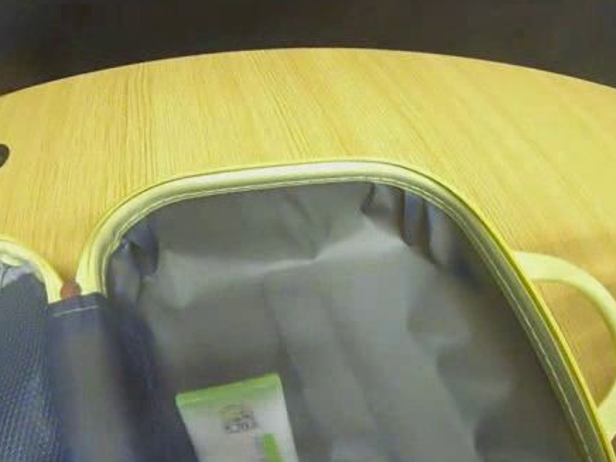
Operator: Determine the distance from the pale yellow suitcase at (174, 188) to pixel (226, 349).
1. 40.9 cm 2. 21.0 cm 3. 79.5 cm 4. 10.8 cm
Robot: 4
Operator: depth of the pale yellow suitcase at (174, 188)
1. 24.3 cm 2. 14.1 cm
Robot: 1
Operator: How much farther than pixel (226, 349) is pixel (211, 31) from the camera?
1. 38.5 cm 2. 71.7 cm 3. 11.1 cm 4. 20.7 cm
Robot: 4
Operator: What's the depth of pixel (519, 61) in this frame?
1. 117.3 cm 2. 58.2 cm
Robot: 2
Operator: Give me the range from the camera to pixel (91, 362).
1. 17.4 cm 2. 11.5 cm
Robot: 1
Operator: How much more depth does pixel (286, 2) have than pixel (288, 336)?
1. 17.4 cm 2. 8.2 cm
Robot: 1
